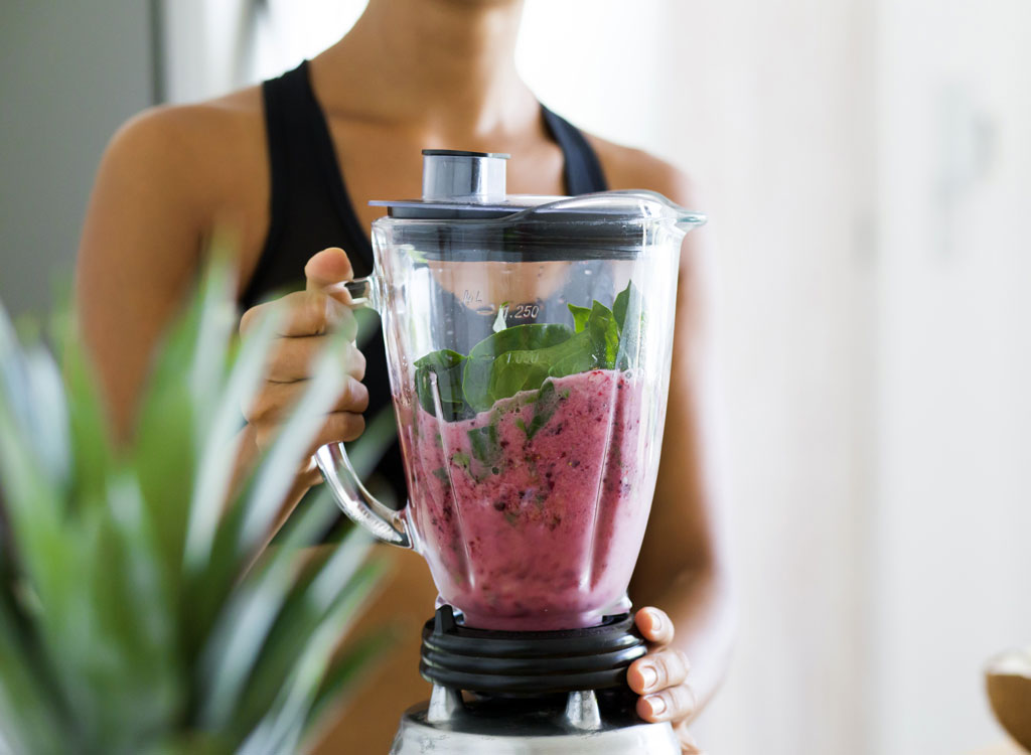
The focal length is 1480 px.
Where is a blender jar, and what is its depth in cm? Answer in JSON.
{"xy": [523, 390], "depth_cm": 68.4}
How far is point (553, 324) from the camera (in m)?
0.69
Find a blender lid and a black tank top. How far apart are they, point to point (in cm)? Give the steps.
Blender lid: at (489, 199), depth: about 68.9 cm
Black tank top: at (336, 218), depth: about 101.0 cm
Difference across the image: about 11.3 cm
Depth difference = 101.0 - 68.9 = 32.1 cm
Straight-line distance = sqrt(difference across the image^2 + depth difference^2) = sqrt(11.3^2 + 32.1^2) = 34.0 cm
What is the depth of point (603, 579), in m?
0.72
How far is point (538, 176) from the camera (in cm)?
111.7
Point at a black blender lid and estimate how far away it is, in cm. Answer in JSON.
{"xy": [521, 217], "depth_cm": 67.4}
